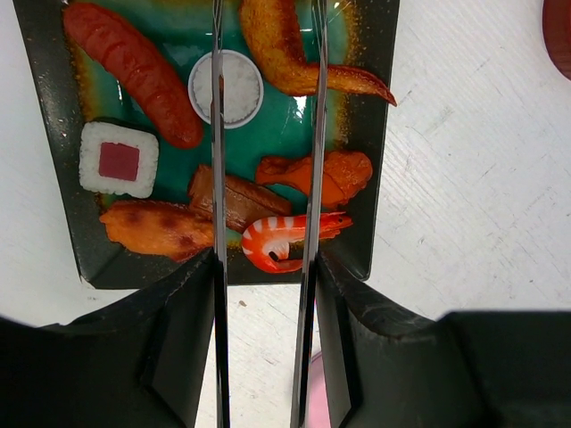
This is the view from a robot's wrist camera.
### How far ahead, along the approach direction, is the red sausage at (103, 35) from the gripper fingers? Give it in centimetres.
10.4 centimetres from the fingertips.

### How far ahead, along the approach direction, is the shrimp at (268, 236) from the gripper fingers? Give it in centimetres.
5.3 centimetres from the fingertips.

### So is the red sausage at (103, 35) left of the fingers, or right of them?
Going by the photo, left.

